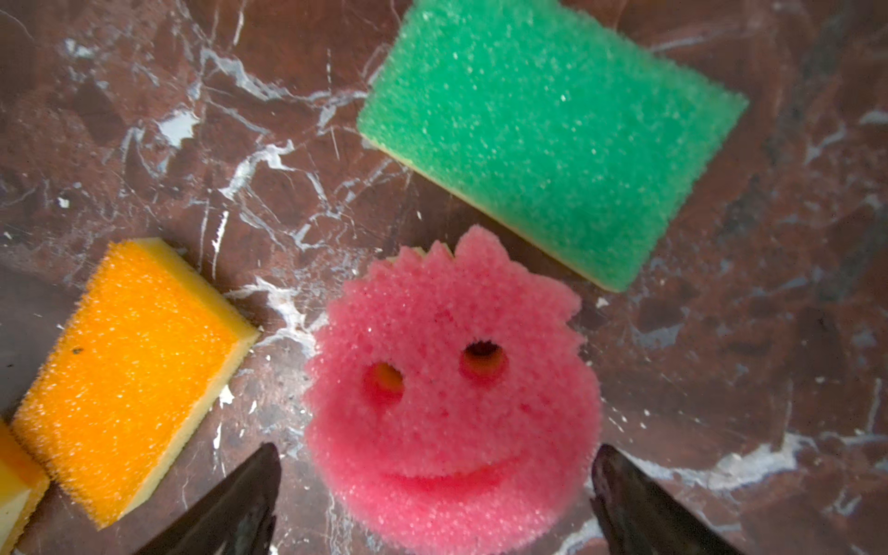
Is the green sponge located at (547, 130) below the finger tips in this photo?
No.

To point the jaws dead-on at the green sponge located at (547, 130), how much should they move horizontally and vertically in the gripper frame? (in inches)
Go 1.5 in to the right and 3.3 in up.

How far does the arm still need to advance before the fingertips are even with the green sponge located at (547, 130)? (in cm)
5.7 cm along the approach axis.

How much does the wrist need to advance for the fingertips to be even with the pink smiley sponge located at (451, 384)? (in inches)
I'd say 0.6 in.

